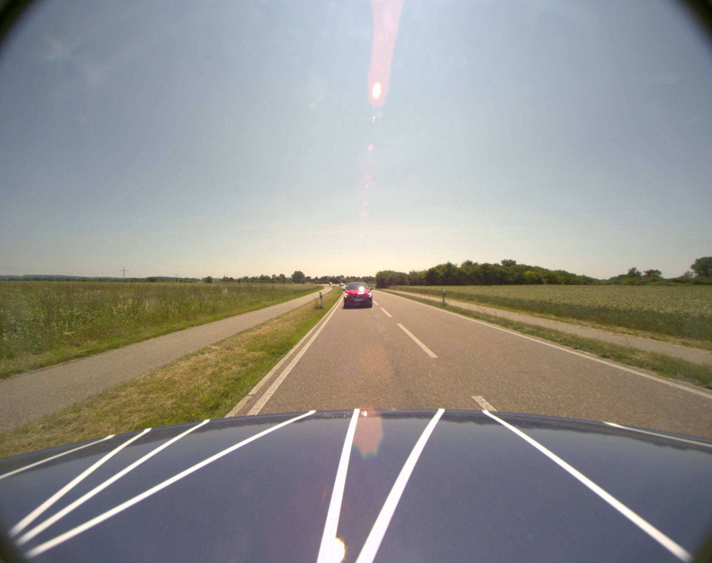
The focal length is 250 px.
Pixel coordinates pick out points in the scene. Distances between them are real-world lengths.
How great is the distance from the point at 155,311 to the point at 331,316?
8.51 m

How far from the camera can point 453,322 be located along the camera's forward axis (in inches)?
390

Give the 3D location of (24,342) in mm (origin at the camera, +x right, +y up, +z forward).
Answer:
(-9373, -1631, 7039)

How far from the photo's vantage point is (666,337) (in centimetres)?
936

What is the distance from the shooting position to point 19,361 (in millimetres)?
6247

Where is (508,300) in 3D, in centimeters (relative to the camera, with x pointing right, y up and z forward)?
(1161, -128, 1921)

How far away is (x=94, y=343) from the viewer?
8077 millimetres

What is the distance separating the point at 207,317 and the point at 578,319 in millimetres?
19973

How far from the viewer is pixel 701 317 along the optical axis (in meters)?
8.53

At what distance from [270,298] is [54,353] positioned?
19.9m

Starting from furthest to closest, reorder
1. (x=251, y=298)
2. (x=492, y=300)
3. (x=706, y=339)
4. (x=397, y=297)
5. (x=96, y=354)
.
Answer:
(x=397, y=297) > (x=251, y=298) > (x=492, y=300) > (x=706, y=339) > (x=96, y=354)

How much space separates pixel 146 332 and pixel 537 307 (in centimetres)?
2100

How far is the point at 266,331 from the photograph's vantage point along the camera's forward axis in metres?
9.37

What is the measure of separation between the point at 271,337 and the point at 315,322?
2916 millimetres

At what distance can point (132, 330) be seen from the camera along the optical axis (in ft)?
31.1

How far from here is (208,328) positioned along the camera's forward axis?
11.4 metres

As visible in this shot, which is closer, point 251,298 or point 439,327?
point 439,327

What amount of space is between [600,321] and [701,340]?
349 centimetres

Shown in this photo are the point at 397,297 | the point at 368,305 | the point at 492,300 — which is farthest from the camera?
the point at 397,297

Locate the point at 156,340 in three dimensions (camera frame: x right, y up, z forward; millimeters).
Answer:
(-7225, -2033, 9007)

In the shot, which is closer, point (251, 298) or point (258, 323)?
point (258, 323)

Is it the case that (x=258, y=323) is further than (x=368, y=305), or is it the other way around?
(x=368, y=305)

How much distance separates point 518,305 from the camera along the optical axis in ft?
58.5
